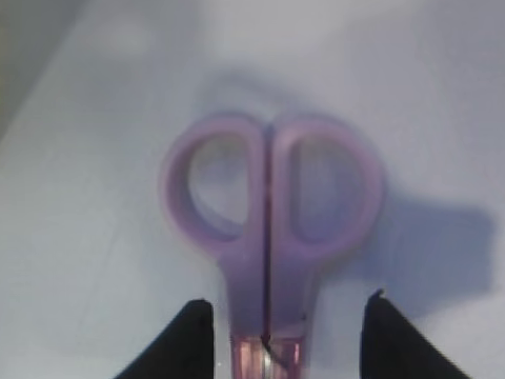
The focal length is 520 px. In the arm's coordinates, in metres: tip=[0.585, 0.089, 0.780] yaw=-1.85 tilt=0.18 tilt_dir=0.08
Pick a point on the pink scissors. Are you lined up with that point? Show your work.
Pink scissors: pixel (269, 232)
Spot straight below the gripper: (289, 314)
Error right in the image ≈ -0.006 m
Error up in the image ≈ 0.021 m
Image right, in the arm's axes = (cos(yaw), sin(yaw)) = (cos(-1.85), sin(-1.85)) = (-0.276, -0.961)
Image up, in the arm's axes = (-sin(yaw), cos(yaw)) = (0.961, -0.276)
Move = error right × image right + error up × image up = -0.006 × (-0.276, -0.961) + 0.021 × (0.961, -0.276) = (0.022, 0.000) m
New position = tip + move = (0.585, 0.089) + (0.022, 0.000) = (0.607, 0.089) m
Distance to move = √(0.022² + 0.000²) = 0.022 m
Lined up (within 0.02 m)? 0.022 ≥ 0.02, so no
